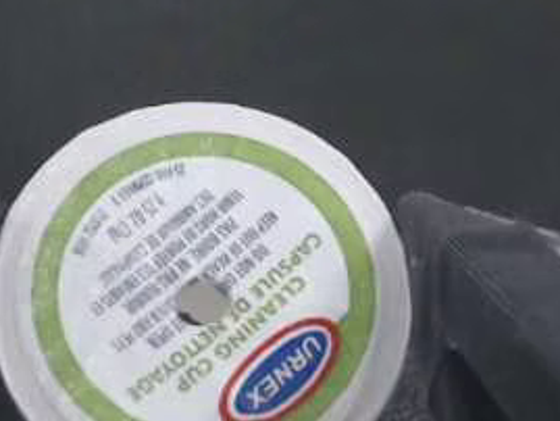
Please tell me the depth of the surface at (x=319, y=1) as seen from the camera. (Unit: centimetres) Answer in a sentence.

From where the picture was taken, the surface at (x=319, y=1) is about 29.0 centimetres away.

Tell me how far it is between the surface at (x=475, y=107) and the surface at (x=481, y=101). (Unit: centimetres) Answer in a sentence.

distance from the surface at (x=475, y=107) to the surface at (x=481, y=101) is roughly 0.2 centimetres

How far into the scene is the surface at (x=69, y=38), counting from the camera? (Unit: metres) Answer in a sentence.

From where the picture was taken, the surface at (x=69, y=38) is about 0.281 metres away.

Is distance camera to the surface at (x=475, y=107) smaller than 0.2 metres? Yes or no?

No.

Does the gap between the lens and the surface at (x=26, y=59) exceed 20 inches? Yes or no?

No.

